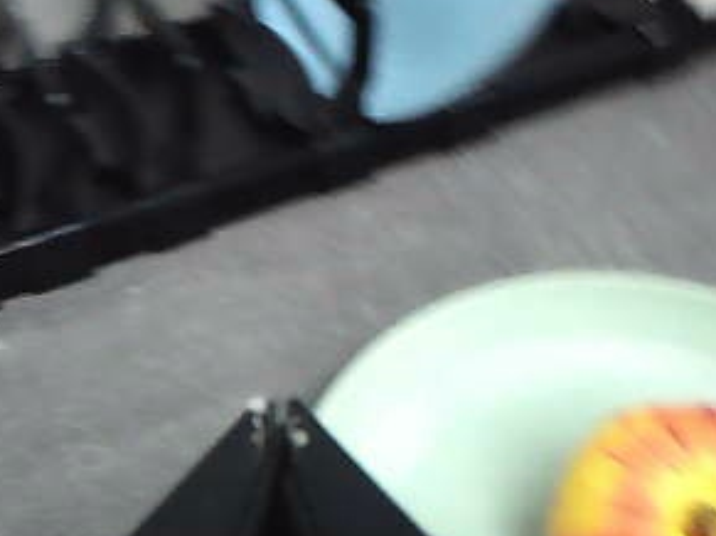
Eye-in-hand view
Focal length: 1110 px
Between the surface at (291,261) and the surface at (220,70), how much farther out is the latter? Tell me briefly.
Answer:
Around 6.2 cm, I think.
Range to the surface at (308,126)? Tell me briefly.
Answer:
43.6 cm, roughly.
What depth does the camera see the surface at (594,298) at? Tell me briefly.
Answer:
About 37.8 cm from the camera.
